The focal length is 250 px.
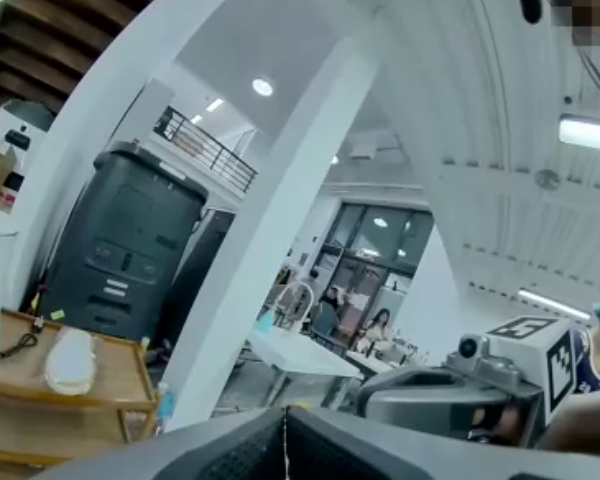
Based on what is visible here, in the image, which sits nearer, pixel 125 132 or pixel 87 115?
pixel 87 115

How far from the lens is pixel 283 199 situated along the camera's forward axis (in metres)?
1.10

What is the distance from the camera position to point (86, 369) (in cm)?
37.7

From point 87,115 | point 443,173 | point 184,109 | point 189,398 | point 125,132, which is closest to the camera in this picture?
point 87,115

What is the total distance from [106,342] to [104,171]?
75.9 cm

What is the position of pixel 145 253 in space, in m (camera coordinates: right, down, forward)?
(-0.719, 0.043, 1.045)

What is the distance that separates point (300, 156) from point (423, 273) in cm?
547.0

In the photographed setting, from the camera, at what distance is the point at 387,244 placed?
6.74 m

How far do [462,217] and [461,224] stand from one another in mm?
191

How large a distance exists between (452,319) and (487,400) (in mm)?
5789

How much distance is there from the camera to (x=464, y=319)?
180.61 inches

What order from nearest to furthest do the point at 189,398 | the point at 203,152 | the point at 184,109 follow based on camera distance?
the point at 189,398, the point at 184,109, the point at 203,152

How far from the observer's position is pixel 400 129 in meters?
2.19

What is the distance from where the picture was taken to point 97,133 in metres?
1.12

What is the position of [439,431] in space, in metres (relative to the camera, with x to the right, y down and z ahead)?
(0.099, 0.125, 0.125)

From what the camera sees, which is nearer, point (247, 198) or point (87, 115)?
point (87, 115)

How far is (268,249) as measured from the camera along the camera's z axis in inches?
42.68

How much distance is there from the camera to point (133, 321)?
102.1cm

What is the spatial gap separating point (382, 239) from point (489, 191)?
14.729ft

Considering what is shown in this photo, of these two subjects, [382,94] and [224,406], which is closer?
[224,406]

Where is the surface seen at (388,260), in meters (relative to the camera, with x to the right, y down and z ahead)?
(2.388, 0.502, 6.524)

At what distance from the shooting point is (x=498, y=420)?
12.4 cm

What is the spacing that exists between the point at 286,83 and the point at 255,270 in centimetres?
402.3
